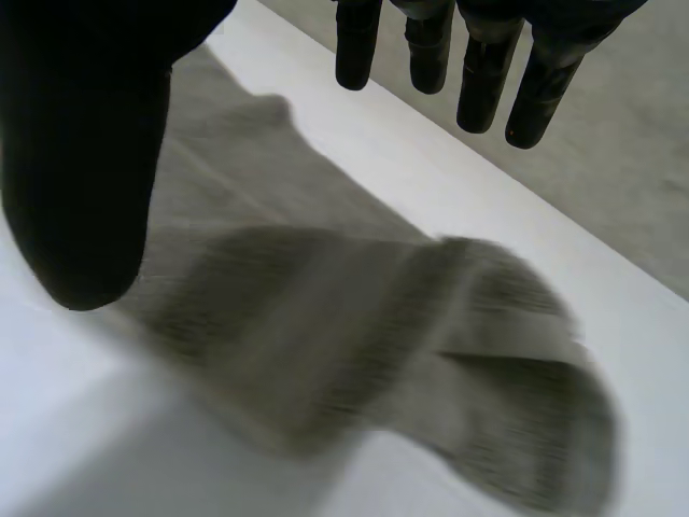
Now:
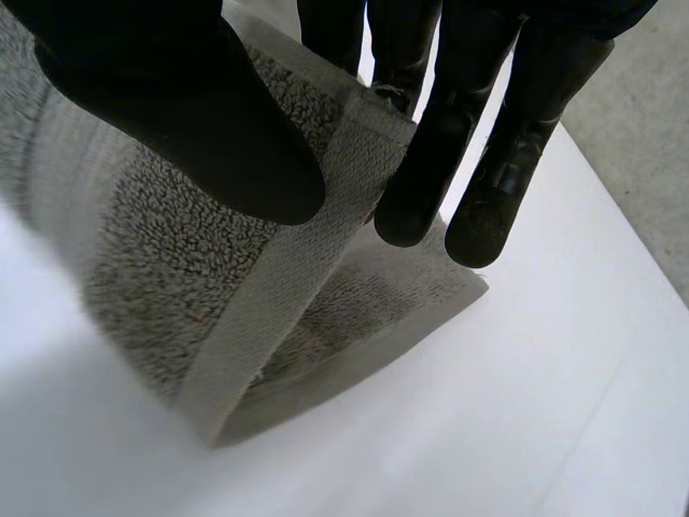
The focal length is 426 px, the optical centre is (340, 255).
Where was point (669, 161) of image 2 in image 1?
[636, 192]
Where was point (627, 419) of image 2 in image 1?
out of view
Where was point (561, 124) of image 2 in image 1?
[526, 187]
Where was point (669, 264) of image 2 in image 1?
[677, 283]
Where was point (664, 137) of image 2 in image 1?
[623, 173]
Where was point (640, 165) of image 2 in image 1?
[611, 203]
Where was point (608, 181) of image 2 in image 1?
[589, 225]
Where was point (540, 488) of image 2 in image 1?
out of view
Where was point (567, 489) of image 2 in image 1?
out of view
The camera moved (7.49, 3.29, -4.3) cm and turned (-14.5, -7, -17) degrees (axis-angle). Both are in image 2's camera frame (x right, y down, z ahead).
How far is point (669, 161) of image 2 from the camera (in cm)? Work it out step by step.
Match in image 1: (636, 192)
Lens distortion: small
With the camera's turn undone = (636, 192) rotated by (14.5, 7, 17) degrees = (761, 179)
Parallax in x = 761 - 669 = 92 px
Pixels from centre = 761 - 340 = 421 px
Depth = (focal length * move right - pixels from centre * move ahead) / parallax = (426 * 7.49 - 421 * (-4.3)) / 92 = (3190.74 - (-1810.3)) / 92 = 5001.04 / 92 = 54.4 cm
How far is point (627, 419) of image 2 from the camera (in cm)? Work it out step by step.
Match in image 1: out of view, so can't triangulate
Depth by eye ≈ 39.0 cm
